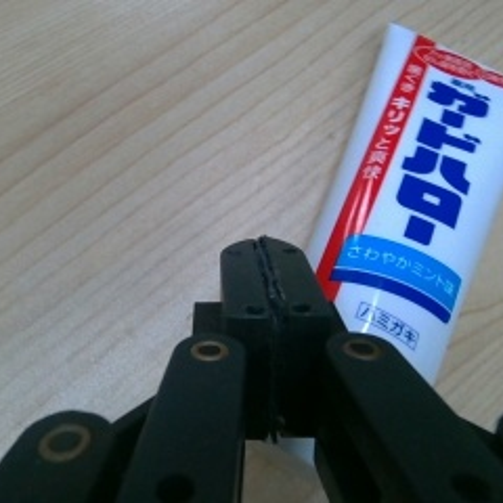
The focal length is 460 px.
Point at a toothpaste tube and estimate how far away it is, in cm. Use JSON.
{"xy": [449, 114], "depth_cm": 14.4}
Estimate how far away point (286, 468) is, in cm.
10.8
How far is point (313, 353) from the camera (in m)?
0.08
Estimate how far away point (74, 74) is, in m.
0.17
